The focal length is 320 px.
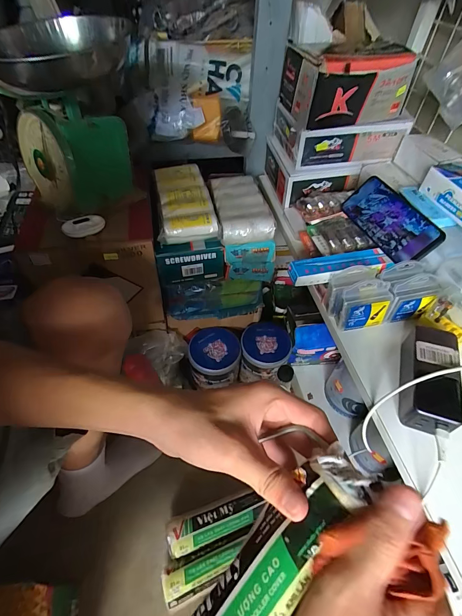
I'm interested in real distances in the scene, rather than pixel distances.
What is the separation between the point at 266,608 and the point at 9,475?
29.6 cm

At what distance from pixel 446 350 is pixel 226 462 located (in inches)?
13.50

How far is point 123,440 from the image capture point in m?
0.67

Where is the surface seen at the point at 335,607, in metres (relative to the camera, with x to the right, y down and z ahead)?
(0.052, 0.149, 0.156)

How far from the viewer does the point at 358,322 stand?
1.552 feet

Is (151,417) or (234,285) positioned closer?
(151,417)

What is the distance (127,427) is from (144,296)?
38.5 cm

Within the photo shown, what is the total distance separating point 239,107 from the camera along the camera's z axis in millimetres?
690

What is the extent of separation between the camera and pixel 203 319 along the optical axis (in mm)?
711

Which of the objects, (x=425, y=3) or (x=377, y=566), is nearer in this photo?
(x=377, y=566)

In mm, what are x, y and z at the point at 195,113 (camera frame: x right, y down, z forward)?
(-75, -406, 656)

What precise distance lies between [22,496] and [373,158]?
0.78m

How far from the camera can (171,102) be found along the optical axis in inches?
25.54

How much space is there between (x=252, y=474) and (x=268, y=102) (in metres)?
0.73

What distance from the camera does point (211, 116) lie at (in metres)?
0.69

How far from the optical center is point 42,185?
534 mm

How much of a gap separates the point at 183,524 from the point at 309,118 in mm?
740

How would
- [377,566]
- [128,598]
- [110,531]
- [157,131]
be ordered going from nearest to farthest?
[377,566]
[128,598]
[110,531]
[157,131]

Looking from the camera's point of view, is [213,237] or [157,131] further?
[157,131]

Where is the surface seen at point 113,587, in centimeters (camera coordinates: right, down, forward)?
(-20.5, 48.7, 54.9)

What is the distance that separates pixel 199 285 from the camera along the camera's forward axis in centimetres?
61.2

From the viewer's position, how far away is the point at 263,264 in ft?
1.94

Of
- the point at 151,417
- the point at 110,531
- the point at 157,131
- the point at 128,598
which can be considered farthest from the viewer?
the point at 157,131
